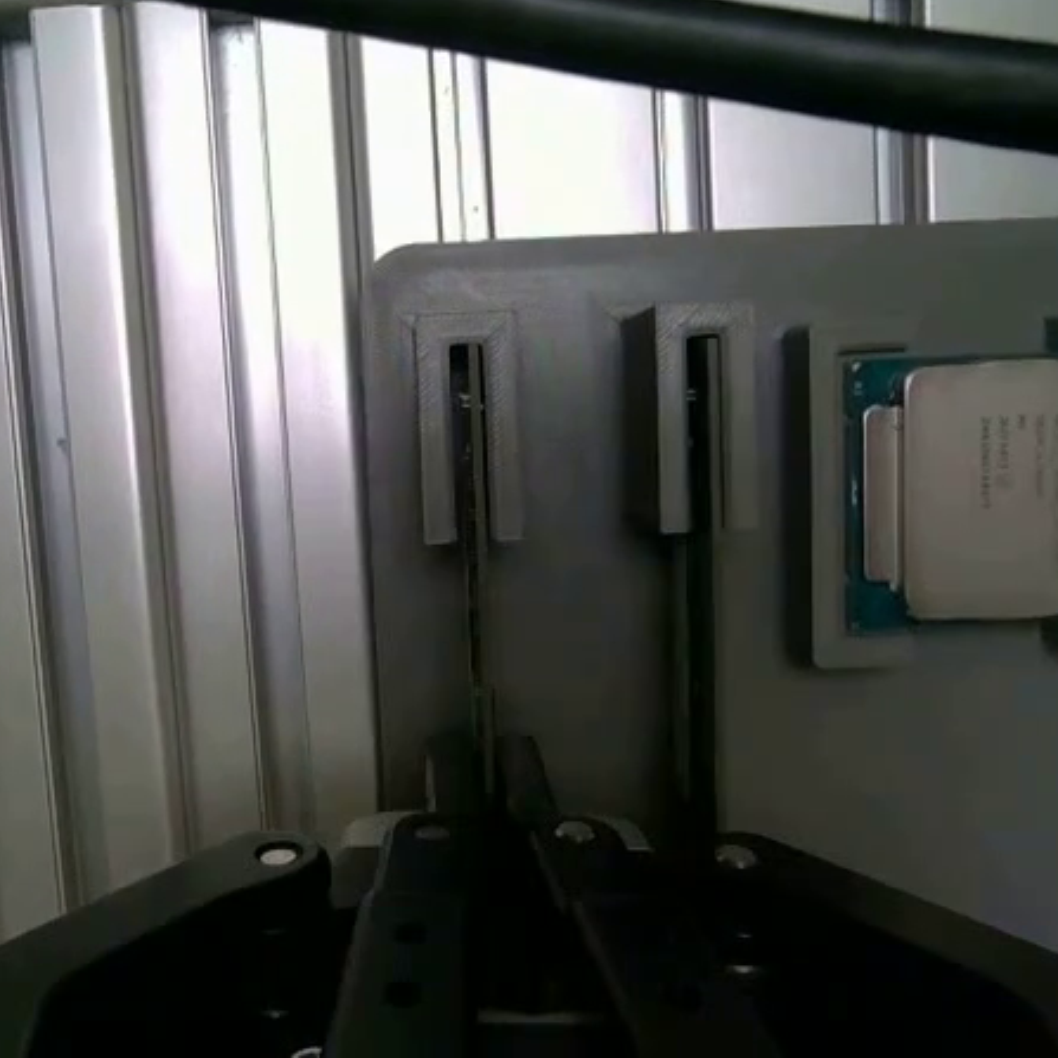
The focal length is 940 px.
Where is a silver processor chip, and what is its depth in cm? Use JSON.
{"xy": [1000, 491], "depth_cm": 15.0}
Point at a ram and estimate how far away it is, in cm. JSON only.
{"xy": [472, 564], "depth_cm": 15.4}
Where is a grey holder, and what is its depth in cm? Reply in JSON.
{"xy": [576, 656], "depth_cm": 16.7}
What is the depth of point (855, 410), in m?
0.152
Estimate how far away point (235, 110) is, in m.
0.168
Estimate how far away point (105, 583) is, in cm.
17.2
